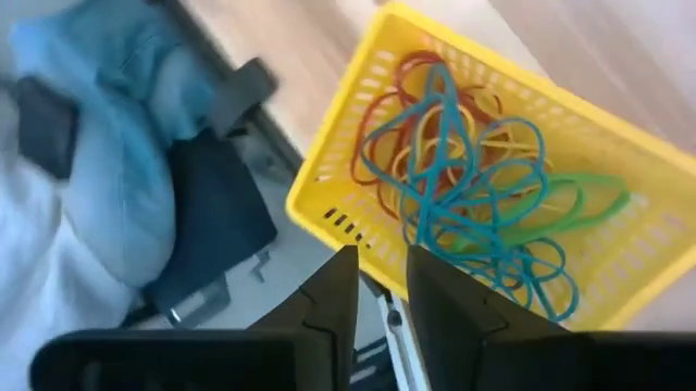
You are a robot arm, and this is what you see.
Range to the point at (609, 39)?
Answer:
6.5 in
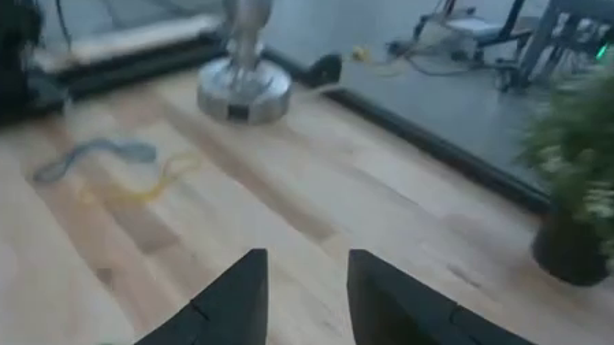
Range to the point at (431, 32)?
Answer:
137.8 in
